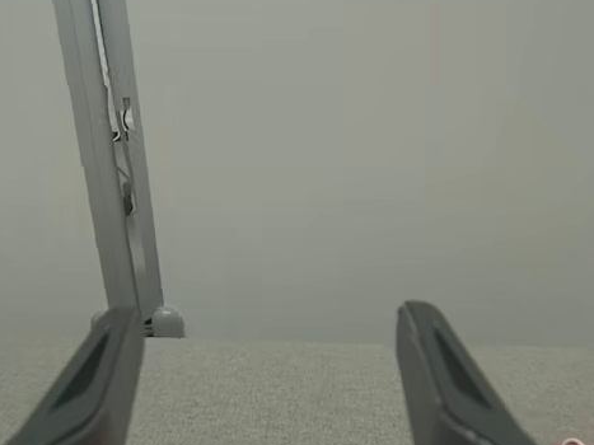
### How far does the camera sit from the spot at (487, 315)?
Maybe 73.4 centimeters.

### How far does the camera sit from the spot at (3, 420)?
Maybe 34.9 centimeters.

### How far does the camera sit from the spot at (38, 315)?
Maybe 77.0 centimeters.

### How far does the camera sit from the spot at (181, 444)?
Maybe 32.6 centimeters.

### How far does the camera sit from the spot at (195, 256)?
Maybe 74.6 centimeters.

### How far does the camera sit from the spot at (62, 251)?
Maybe 74.3 centimeters.

